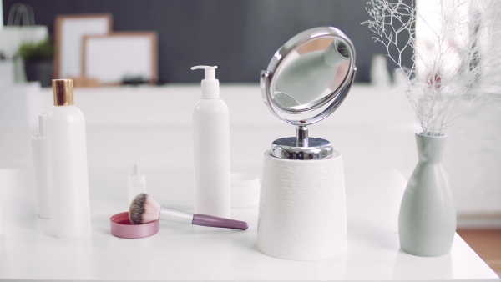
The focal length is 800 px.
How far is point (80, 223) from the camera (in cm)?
104.4
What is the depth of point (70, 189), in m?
1.026
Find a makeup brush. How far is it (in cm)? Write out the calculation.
Location: (159, 212)
Edges: (129, 208), (248, 227)
Size in pixels = sqrt((248 - 129)^2 + (227 - 208)^2) = 121 px
Real size: about 15.6 cm
Depth = focal length * real size / size in pixels = 800 * 15.6 / 121 = 103.1 cm
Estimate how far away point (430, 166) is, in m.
0.977
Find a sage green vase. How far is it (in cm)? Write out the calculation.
Location: (427, 203)
Edges: (425, 255), (430, 136)
Size in pixels = sqrt((430 - 425)^2 + (255 - 136)^2) = 119 px
Real size: about 14.5 cm
Depth = focal length * real size / size in pixels = 800 * 14.5 / 119 = 97.5 cm
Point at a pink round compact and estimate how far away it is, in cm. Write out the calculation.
Location: (131, 229)
Edges: (110, 224), (158, 231)
Size in pixels = sqrt((158 - 110)^2 + (231 - 224)^2) = 49 px
Real size: about 6.3 cm
Depth = focal length * real size / size in pixels = 800 * 6.3 / 49 = 102.9 cm
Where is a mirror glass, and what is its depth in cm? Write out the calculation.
Location: (311, 73)
Edges: (275, 106), (345, 42)
Size in pixels = sqrt((345 - 275)^2 + (106 - 42)^2) = 95 px
Real size: about 11.5 cm
Depth = focal length * real size / size in pixels = 800 * 11.5 / 95 = 96.8 cm
